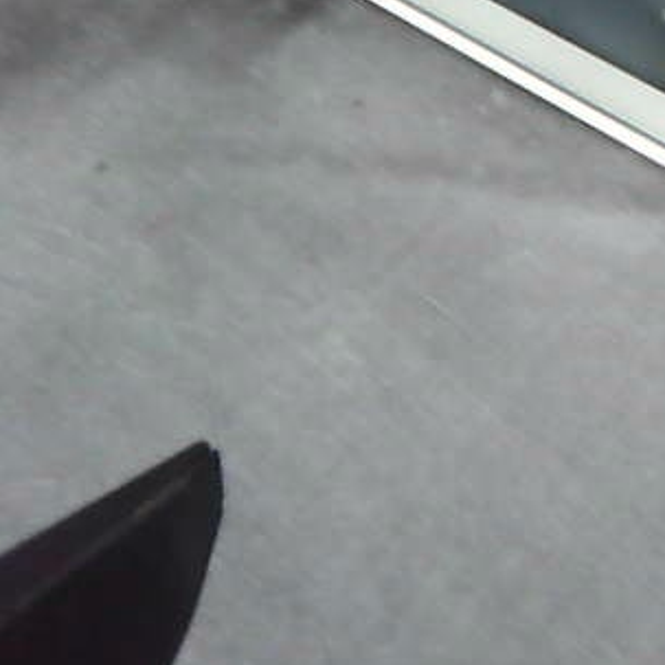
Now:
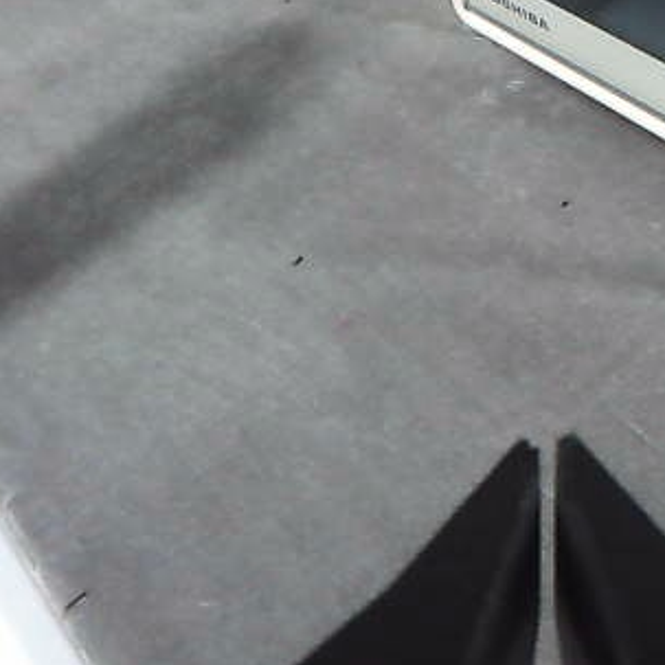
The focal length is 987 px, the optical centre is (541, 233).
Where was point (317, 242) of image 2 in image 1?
[119, 149]
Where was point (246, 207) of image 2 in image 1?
[43, 118]
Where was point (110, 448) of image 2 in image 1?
out of view
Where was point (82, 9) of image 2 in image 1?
out of view
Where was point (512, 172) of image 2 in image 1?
[307, 76]
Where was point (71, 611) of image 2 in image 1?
out of view
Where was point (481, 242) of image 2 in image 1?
[281, 143]
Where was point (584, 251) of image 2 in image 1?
[378, 146]
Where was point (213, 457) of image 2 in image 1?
[34, 355]
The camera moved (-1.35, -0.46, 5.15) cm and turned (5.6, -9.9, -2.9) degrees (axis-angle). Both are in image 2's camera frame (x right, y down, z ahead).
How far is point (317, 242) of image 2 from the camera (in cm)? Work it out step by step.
In image 1: (119, 149)
Lens distortion: small
Without the rotation = (119, 149) rotated by (-5.6, 9.9, 2.9) degrees = (312, 232)
Shift in y = 232 − 242 = -10 px
Pixels from centre = 232 − 233 = -1 px
Depth = (focal length × move down − pixels from centre × move ahead) ÷ shift = (987 × (-0.46) − (-1) × 5.15) ÷ (-10) = (-454.02 − (-5.15)) ÷ (-10) = -448.87 ÷ (-10) = 44.9 cm
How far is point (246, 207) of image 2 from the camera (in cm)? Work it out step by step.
In image 1: (43, 118)
Lens distortion: small
Without the rotation = (43, 118) rotated by (-5.6, 9.9, 2.9) degrees = (248, 201)
Shift in y = 201 − 207 = -6 px, too small to triangulate
Estimated depth ≈ 47.6 cm
